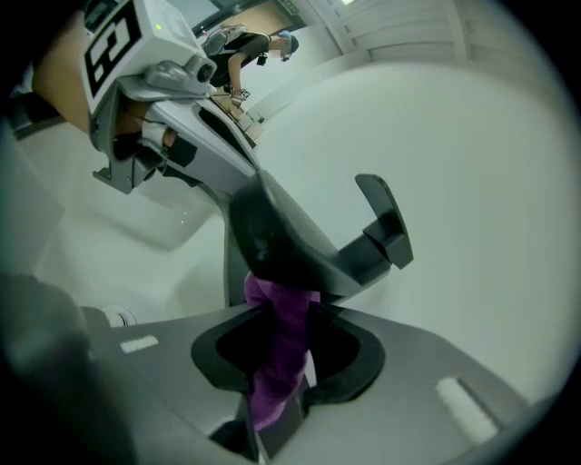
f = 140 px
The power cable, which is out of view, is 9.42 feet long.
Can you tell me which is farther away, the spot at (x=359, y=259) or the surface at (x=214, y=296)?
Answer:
Looks like the surface at (x=214, y=296).
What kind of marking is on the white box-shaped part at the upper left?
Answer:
It has a black and white square marker pattern on it.
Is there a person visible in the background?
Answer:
Yes, a person can be seen near the top of the photo.
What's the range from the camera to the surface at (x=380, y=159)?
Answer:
Somewhere near 23.0 cm.
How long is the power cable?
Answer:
The power cable is 9.42 feet long.
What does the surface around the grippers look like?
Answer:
A smooth, pale white surface
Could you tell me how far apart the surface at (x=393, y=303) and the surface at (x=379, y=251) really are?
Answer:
Just about 8.5 cm.
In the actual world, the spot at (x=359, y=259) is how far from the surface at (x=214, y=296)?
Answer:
I get 18.3 cm.
